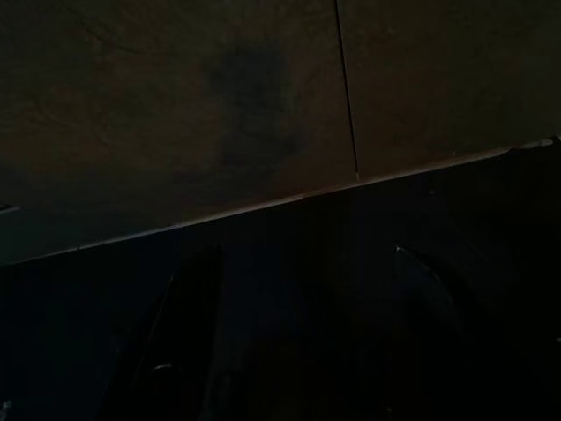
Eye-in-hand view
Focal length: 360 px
Determine the distance from the spot at pixel (18, 95) to the spot at pixel (99, 127). I need it in centimeters. Tell me briefly.
~7.4 centimeters
How far back from the lens is the spot at pixel (353, 254)? I need it in centimeters. Tell me briefly.
71.9 centimeters from the camera.
What's the additional depth of the spot at pixel (18, 95) compared with the spot at pixel (84, 21)? I need it in centimeters. Tell me briefly.
By about 6.0 centimeters.
Depth-wise, which is further back, the spot at pixel (99, 127) or the spot at pixel (302, 161)? Tell me briefly.
The spot at pixel (302, 161), by depth.
How far is the spot at pixel (61, 151) from me, looking through this camera? I need it in centimeters. Tell me briefly.
I'd estimate 39.3 centimeters.
What's the depth to the spot at pixel (41, 153)? I need it in centimeters. Tell me briefly.
39.1 centimeters or so.
how far apart the spot at pixel (61, 151) and the spot at pixel (41, 153)
I need it in centimeters. Tell me briefly.
It's about 2.1 centimeters.
